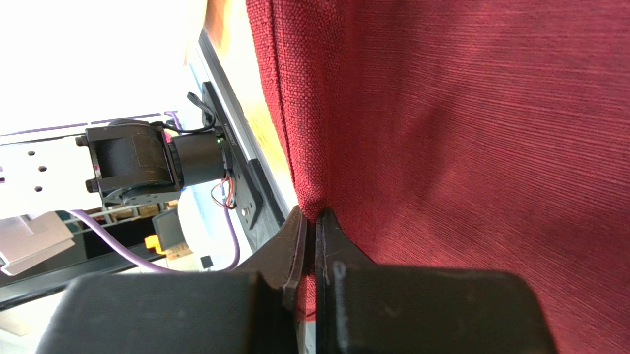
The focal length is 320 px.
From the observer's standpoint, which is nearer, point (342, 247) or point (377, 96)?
point (342, 247)

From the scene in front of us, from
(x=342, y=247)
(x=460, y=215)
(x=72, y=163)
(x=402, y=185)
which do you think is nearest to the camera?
(x=342, y=247)

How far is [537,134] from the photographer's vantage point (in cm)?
10.0

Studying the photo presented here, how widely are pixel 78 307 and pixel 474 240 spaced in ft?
0.44

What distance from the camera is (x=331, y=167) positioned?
139mm

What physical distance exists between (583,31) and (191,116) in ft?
1.96

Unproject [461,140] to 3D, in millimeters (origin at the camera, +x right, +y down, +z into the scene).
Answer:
(59, -14, 125)

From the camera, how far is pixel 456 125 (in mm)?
125

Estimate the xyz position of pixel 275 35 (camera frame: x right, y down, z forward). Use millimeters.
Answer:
(-12, -48, 109)

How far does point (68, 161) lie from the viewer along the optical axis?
0.965 feet

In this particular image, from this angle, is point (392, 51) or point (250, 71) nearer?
point (392, 51)

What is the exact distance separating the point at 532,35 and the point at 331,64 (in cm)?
6.5

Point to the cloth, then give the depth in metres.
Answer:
(480, 133), 0.117 metres

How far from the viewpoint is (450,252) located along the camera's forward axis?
141 mm

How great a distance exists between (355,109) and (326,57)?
35 millimetres

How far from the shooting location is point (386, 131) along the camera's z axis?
150 millimetres

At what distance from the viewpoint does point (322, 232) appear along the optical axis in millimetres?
106

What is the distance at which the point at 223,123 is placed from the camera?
391 millimetres
